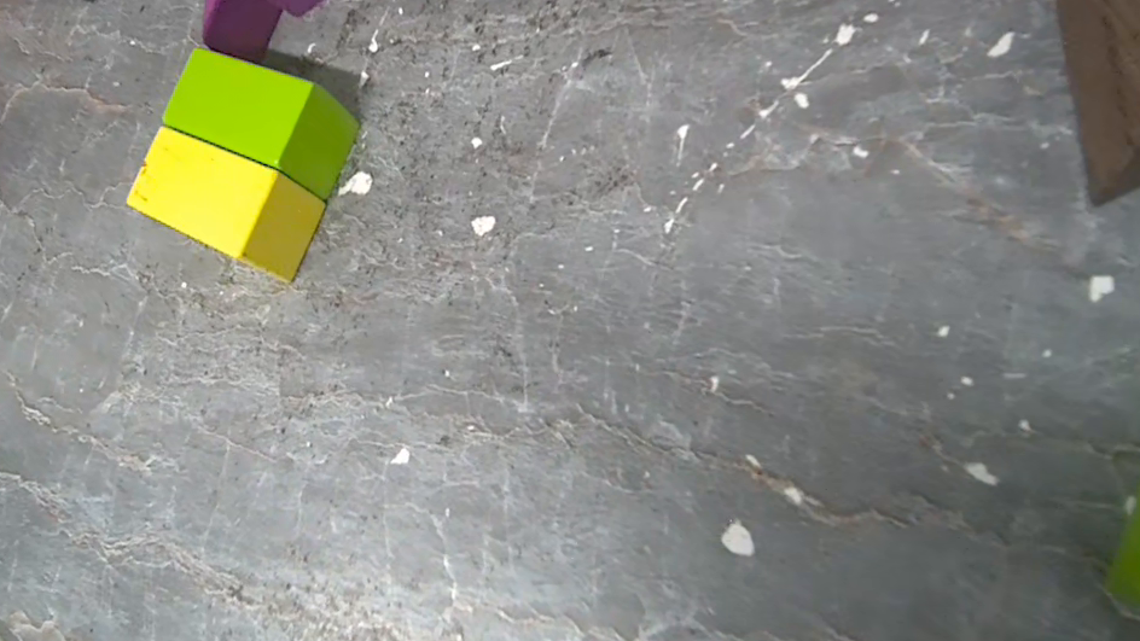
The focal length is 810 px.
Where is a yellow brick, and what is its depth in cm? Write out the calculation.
Pixel: (202, 188)
Endpoints: (144, 164), (310, 239)
Apparent size = sqrt((310 - 144)**2 + (239 - 164)**2) = 182 px
Real size ~ 6.4 cm
Depth = focal length * real size / apparent size = 810 * 6.4 / 182 = 28.5 cm
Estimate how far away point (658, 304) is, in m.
0.227
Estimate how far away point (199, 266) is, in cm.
30.4
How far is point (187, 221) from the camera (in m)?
0.271
